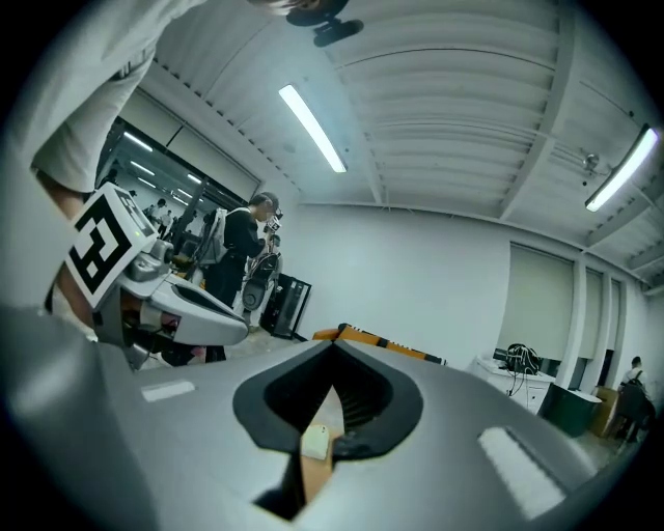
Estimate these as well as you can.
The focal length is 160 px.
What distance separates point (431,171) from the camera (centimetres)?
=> 160.3 centimetres
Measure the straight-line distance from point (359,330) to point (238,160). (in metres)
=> 3.230 metres
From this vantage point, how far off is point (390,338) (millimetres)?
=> 1918 millimetres
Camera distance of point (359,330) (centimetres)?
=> 205.0 centimetres
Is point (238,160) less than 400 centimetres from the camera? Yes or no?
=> yes
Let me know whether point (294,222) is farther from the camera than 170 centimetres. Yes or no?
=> yes
